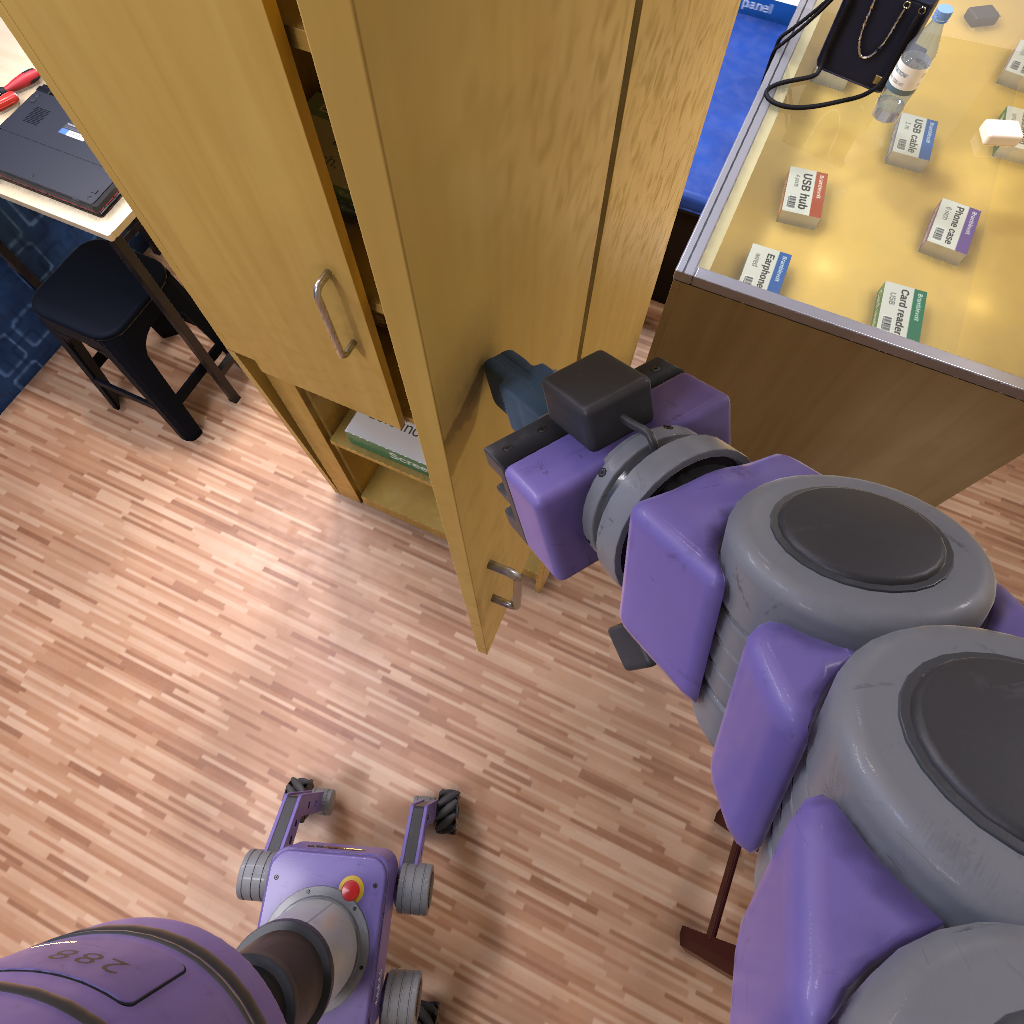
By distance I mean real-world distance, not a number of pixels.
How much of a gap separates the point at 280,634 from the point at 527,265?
1590 mm

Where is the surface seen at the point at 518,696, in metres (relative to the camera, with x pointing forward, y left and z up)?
(1.673, -0.017, -0.495)

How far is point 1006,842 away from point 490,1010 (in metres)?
1.70

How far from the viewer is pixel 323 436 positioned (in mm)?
1497

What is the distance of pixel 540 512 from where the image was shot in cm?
24.2

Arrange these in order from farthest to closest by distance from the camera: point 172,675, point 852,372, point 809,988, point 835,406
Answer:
point 172,675, point 835,406, point 852,372, point 809,988

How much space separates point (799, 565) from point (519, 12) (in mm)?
219

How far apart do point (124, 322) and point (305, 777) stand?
1.25 metres

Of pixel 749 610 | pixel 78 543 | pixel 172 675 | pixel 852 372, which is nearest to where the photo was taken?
pixel 749 610

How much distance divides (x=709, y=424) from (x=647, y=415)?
28 mm

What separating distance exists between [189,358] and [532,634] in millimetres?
1456

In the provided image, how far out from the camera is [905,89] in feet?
4.39

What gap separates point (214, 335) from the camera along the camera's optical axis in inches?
73.77

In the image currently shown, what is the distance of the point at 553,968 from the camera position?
4.741 feet

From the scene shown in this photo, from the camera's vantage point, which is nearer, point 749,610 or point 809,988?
point 809,988

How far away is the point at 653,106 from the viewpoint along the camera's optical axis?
55.8 centimetres

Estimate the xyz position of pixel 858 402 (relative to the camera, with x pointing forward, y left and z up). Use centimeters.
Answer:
(134.8, -74.9, 23.7)

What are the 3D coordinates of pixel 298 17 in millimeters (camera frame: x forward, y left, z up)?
(533, 182, 423)

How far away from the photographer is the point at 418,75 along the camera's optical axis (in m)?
0.18

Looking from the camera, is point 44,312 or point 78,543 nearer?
point 44,312

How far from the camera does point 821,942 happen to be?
10.3cm

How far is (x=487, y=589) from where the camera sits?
2.319ft

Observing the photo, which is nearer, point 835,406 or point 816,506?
point 816,506
